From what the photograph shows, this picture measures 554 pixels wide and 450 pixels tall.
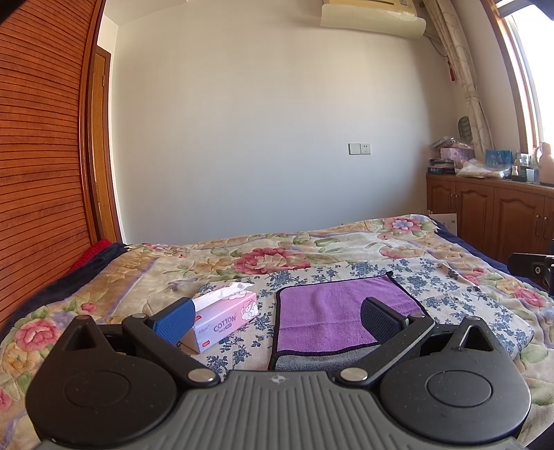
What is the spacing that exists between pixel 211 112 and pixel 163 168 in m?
0.543

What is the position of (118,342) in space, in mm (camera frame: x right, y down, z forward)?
(-64, 40, 82)

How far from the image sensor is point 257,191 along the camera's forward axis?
5.980 feet

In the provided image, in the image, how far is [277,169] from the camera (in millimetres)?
1789

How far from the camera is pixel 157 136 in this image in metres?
1.679

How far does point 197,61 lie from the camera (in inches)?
60.73

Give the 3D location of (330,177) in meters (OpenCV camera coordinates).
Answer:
(0.367, -0.452, 1.815)

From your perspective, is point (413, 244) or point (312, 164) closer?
point (413, 244)

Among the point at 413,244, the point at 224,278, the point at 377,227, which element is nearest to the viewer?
the point at 224,278

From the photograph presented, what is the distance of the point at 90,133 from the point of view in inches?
30.85

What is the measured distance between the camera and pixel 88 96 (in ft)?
2.374

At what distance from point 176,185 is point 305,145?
38.87 inches

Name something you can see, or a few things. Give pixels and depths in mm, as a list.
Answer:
- blue-flowered cloth (433,277): 574 mm
- bed (104,287): 628 mm
- tissue box (227,317): 431 mm
- towel (341,318): 454 mm

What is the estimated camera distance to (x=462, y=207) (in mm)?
1408

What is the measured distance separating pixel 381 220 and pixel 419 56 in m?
1.696

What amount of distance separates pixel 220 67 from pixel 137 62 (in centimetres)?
75.1

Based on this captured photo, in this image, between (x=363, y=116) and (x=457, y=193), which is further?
(x=363, y=116)

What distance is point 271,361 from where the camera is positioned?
33.2 centimetres
